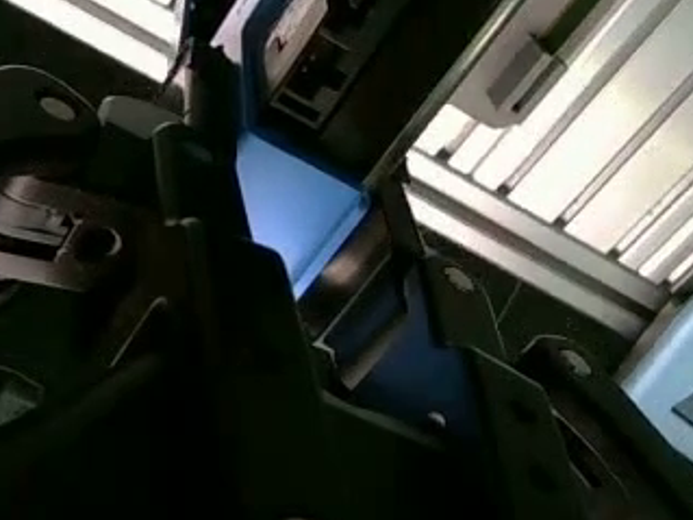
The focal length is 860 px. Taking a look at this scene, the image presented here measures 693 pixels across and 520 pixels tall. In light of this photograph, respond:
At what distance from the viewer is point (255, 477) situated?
0.228ft

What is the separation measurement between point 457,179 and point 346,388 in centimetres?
35.7

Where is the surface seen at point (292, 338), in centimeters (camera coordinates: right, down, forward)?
(-0.6, 0.8, 8.7)

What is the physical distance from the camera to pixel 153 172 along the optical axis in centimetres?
11.0

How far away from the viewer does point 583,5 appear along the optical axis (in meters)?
0.405

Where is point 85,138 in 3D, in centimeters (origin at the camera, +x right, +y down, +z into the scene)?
(-3.2, -1.5, 10.3)

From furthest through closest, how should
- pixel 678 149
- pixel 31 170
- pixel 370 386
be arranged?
pixel 678 149, pixel 370 386, pixel 31 170

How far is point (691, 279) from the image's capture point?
1.709ft

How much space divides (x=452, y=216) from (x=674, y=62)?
0.133 m

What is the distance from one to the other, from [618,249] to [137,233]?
0.440 meters

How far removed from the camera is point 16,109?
98 millimetres

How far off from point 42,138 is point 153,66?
0.332 m

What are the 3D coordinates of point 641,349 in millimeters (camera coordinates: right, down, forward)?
(164, 49, 518)

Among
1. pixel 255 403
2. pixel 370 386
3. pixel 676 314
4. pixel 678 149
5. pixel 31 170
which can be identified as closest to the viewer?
pixel 255 403

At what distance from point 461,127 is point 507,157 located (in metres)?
0.031

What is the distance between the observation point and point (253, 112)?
5.12 inches

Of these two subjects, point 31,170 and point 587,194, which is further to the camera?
point 587,194

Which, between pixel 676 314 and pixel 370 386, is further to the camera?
pixel 676 314

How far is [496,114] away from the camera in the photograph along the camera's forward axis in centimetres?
43.8

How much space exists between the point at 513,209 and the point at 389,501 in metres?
0.415

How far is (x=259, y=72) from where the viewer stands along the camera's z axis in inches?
5.47

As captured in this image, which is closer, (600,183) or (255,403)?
(255,403)

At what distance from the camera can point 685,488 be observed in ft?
0.362
